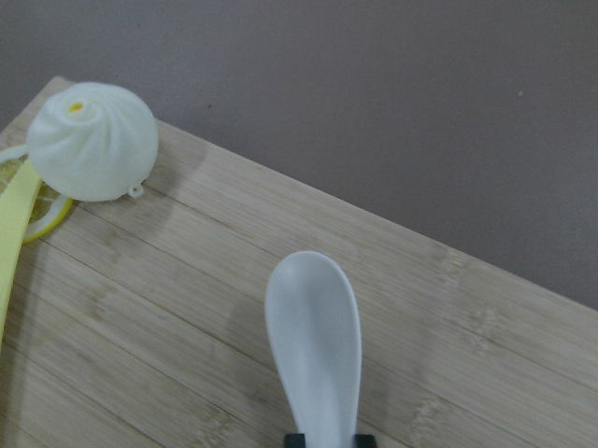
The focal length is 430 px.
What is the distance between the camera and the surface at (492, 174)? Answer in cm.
25.2 centimeters
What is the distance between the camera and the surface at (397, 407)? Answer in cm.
18.7 centimeters
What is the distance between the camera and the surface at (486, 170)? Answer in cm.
25.3 centimeters
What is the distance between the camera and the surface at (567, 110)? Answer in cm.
27.0 centimeters
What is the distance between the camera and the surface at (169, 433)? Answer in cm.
18.5 centimeters
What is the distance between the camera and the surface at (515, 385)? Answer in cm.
18.9 centimeters
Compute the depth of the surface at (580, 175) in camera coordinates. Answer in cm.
24.9 centimeters
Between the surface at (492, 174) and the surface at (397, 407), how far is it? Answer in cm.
14.4 centimeters
